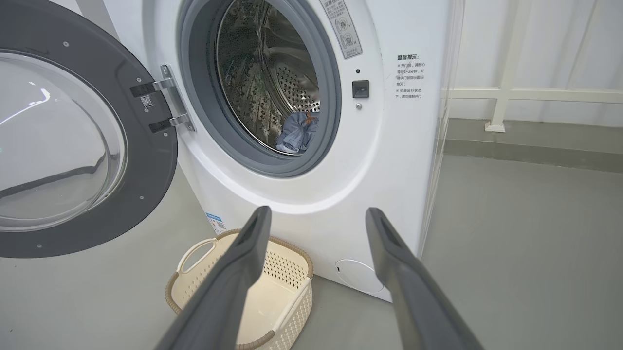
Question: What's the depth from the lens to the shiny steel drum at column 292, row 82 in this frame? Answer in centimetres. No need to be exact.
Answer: roughly 69 centimetres

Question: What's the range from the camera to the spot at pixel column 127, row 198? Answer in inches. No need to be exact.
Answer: roughly 19 inches

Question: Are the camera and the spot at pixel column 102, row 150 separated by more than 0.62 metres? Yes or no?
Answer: no

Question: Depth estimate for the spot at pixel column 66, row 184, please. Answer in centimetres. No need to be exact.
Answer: roughly 40 centimetres

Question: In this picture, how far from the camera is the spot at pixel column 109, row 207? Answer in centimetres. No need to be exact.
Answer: roughly 46 centimetres

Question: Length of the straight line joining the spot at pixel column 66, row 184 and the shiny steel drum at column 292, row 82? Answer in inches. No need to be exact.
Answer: roughly 22 inches

